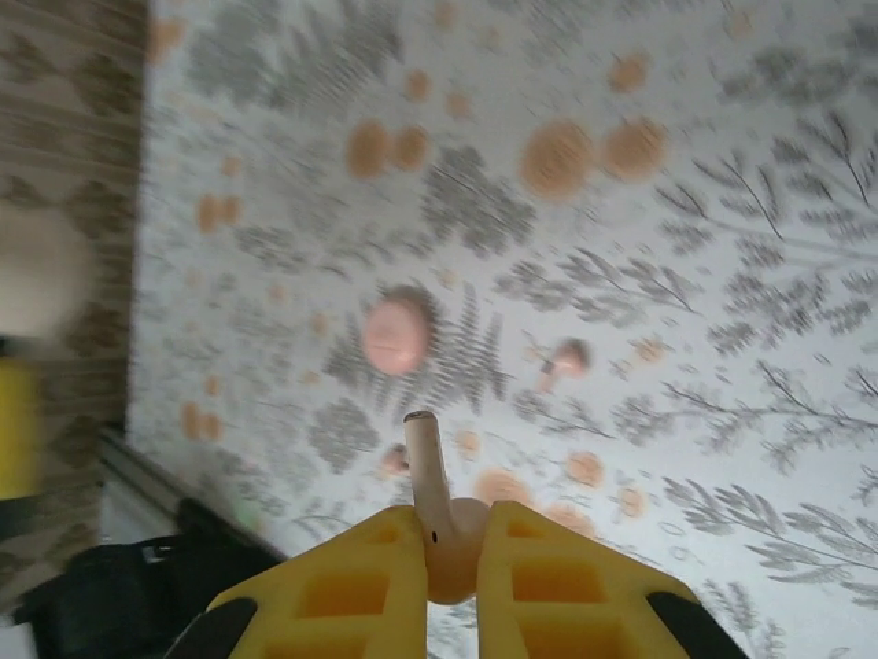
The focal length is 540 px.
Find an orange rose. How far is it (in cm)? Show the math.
Position in the image: (583, 466)
Opposite edges: (567, 469), (602, 469)
Span in pixels = 602 − 567 = 35 px
True span ≈ 1.8 cm
Depth = focal length × true span ÷ span in pixels = 540 × 1.8 ÷ 35 = 27.8 cm
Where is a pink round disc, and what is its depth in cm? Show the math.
Position in the image: (398, 332)
Opposite edges: (396, 299), (396, 375)
Span in pixels = 375 − 299 = 76 px
True span ≈ 4.7 cm
Depth = focal length × true span ÷ span in pixels = 540 × 4.7 ÷ 76 = 33.4 cm
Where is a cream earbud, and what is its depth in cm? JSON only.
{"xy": [453, 522], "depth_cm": 8.5}
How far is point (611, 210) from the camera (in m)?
0.27
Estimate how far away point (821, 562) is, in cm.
21.5
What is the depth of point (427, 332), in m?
0.33
